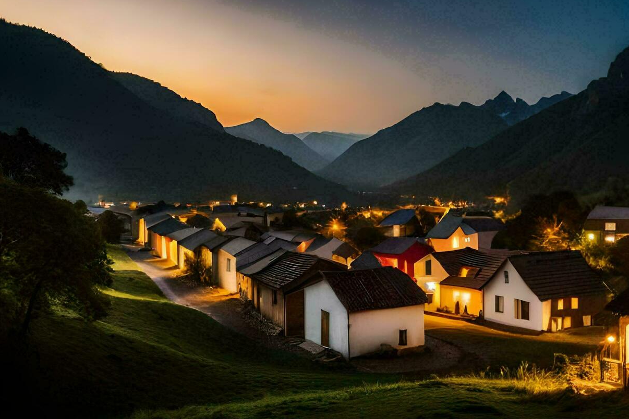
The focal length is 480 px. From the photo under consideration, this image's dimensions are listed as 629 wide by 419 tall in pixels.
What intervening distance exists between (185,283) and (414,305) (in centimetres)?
2821

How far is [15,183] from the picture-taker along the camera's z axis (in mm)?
14089

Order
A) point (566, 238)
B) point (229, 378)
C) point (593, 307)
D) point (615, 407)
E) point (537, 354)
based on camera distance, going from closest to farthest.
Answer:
point (615, 407) < point (229, 378) < point (537, 354) < point (593, 307) < point (566, 238)

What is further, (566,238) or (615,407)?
(566,238)

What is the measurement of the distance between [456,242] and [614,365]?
5841cm

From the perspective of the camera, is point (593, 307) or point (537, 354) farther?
point (593, 307)

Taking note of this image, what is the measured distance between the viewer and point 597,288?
37.6 m

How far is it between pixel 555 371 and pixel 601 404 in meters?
9.03

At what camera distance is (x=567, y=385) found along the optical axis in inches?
579

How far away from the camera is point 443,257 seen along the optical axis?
48740mm

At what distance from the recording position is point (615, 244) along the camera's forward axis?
55.6 m

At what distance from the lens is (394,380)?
2167cm

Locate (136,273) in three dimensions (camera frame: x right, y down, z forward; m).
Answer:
(-17.50, 6.33, 47.99)

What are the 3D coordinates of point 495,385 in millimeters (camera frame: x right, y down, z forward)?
(6043, 5887, 15713)

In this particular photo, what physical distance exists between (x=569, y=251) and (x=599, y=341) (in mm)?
11479

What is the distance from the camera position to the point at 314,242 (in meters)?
58.2

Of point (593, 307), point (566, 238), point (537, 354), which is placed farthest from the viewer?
point (566, 238)

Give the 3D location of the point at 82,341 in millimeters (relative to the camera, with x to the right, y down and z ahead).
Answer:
(-8572, 4905, 18041)

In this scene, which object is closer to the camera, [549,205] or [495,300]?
[495,300]

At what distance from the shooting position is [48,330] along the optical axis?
17567mm

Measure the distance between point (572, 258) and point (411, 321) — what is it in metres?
19.9

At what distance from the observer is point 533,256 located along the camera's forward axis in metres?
38.9

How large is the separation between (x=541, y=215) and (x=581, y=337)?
38.0 metres
